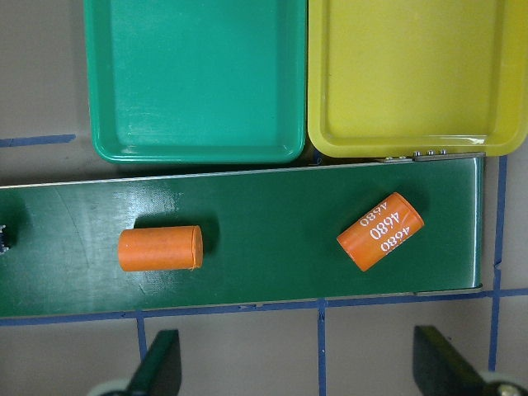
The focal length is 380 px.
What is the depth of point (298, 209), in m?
0.42
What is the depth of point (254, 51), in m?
0.46
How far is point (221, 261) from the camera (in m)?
0.43
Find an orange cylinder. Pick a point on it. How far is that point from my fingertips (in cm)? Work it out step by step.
Where the fingertips would meet: pixel (293, 336), depth: about 16.0 cm
Orange cylinder: pixel (389, 224), depth: about 40.1 cm
Ahead = object depth - fingertip depth = 40.1 - 16.0 = 24.1 cm
Right of the fingertips: about 11.8 cm
Down from the fingertips: about -3.0 cm
Total distance = sqrt(ahead^2 + right^2 + down^2) = sqrt(24.1^2 + 11.8^2 + (-3.0)^2) = 27.0 cm
